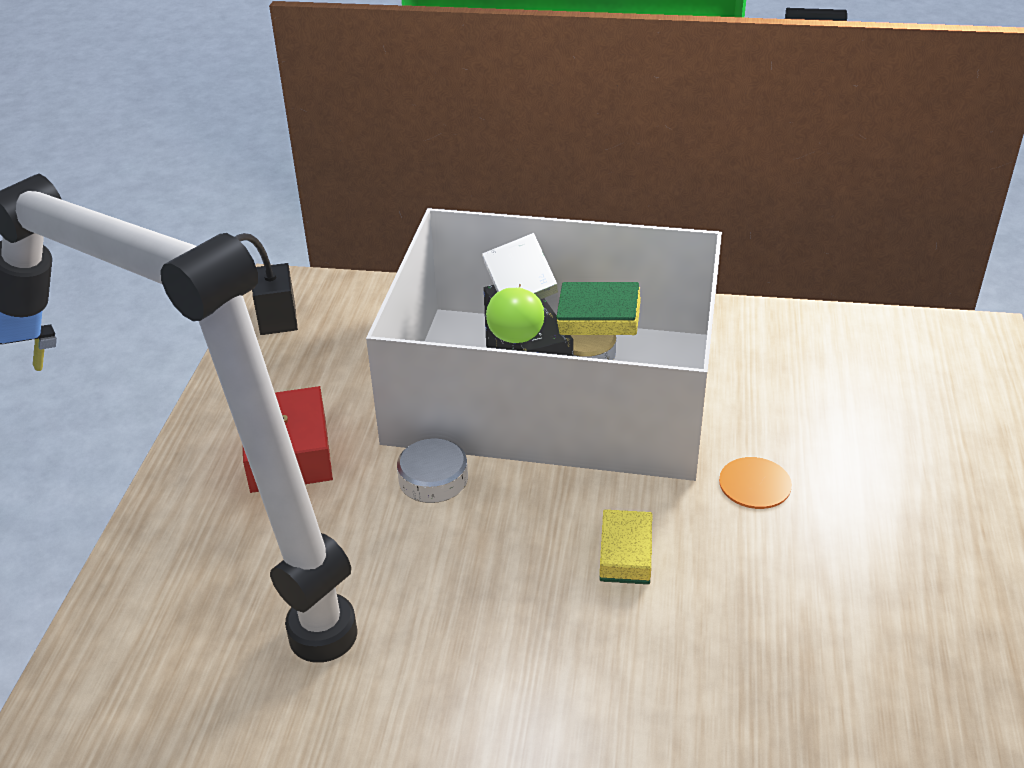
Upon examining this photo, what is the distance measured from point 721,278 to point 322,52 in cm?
76.2

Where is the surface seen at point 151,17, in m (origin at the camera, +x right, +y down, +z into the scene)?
(-1.484, -1.509, 4.837)

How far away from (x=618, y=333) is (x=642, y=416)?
137 mm

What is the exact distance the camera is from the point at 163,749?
1157 mm

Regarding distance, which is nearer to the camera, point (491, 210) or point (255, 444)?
point (255, 444)

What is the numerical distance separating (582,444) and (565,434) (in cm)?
2.5

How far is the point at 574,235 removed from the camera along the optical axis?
5.227ft

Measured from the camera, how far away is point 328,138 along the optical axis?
6.441ft

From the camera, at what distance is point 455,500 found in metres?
1.42

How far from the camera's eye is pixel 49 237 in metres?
1.21

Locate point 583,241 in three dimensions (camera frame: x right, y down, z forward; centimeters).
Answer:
(9.7, -19.4, 159.6)

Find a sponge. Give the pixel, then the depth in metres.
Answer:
(626, 547), 1.311 metres

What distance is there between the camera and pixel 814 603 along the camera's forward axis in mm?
1280

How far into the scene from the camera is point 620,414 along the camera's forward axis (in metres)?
1.39

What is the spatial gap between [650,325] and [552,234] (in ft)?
0.64

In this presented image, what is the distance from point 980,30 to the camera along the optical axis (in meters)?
1.70

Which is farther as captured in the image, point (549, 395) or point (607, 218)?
point (607, 218)

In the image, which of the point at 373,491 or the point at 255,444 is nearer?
the point at 255,444
